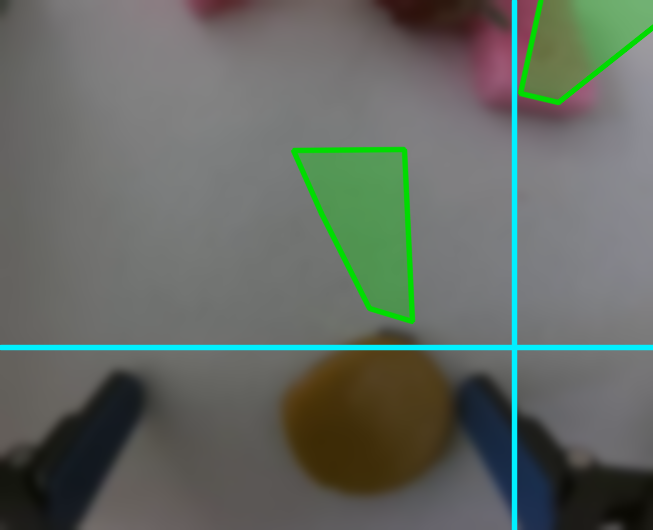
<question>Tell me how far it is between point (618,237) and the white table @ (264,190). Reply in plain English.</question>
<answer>My estimate is 139mm.</answer>
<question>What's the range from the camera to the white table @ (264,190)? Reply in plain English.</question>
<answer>Around 109mm.</answer>
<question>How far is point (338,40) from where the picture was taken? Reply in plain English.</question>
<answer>Maybe 111mm.</answer>
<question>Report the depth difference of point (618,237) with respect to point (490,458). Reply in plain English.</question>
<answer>Point (618,237) sits 35mm further back.</answer>
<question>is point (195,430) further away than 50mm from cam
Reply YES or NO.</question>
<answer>YES</answer>
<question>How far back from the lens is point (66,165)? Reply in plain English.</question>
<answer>It's roughly 102mm from the lens.</answer>
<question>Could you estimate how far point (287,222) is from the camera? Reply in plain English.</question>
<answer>109mm or so.</answer>
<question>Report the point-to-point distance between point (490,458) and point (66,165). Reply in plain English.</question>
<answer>Best guess: 158mm.</answer>
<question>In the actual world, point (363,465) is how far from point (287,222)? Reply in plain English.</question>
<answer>Best guess: 76mm.</answer>
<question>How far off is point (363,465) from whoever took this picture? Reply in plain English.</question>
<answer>It's about 101mm away.</answer>
